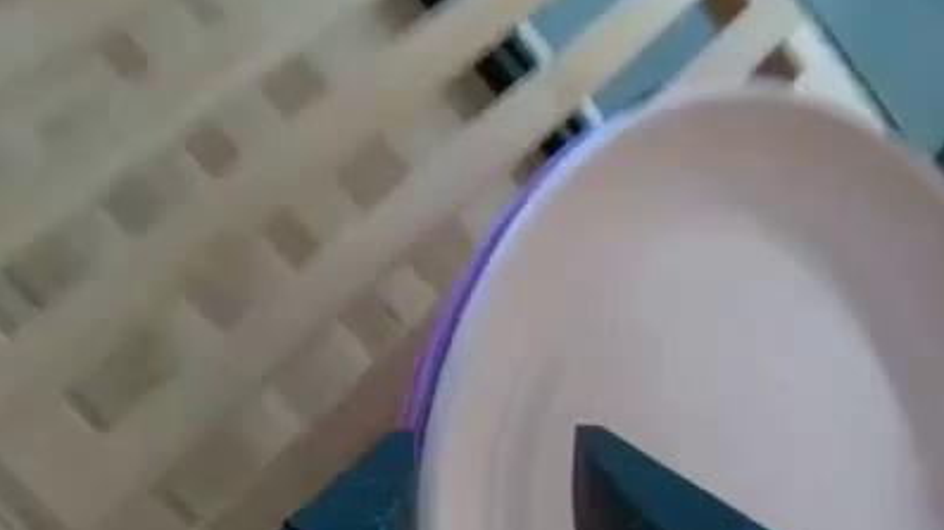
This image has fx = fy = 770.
The pink plate at [745, 398], left of the hand or right of it?

right

The pink plate at [745, 398]: still ahead of the fingertips after they advance 160 mm in the direction they face?

Nope.

